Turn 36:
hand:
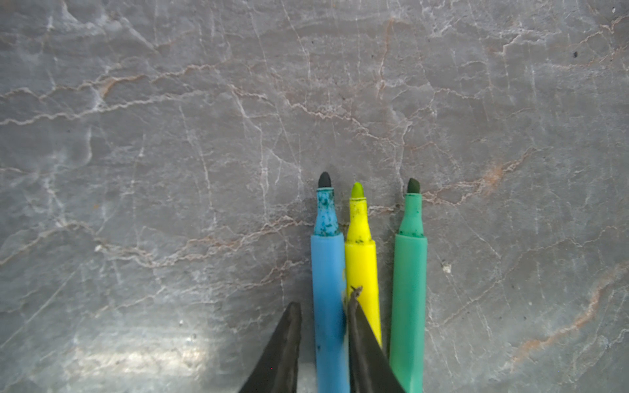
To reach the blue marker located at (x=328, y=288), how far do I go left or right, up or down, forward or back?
4 mm to the right, 11 mm up, 3 mm forward
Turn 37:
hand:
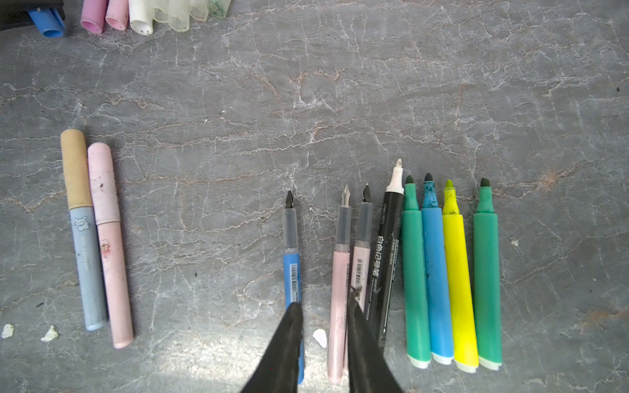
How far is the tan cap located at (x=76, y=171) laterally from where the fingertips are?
179 mm to the left
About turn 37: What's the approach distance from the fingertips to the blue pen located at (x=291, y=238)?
68 mm
